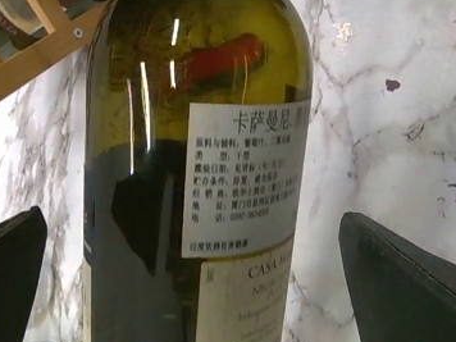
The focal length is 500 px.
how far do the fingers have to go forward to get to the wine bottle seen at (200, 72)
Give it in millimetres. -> The forward offset of the wine bottle seen at (200, 72) from the gripper's fingertips along the gripper's pointing direction is 26 mm.
